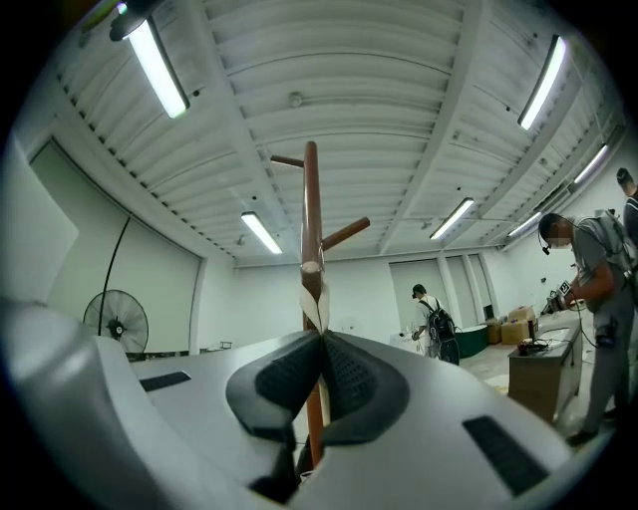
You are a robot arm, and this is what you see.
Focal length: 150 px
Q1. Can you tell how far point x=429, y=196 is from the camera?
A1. Roughly 257.0 cm.

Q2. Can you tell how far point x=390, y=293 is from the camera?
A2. Roughly 438.2 cm.

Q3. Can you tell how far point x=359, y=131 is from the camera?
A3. Roughly 156.8 cm.

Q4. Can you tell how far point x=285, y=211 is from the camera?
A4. Roughly 288.1 cm.

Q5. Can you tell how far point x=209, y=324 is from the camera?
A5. Roughly 342.4 cm.

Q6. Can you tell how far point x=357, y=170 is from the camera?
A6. Roughly 213.1 cm.

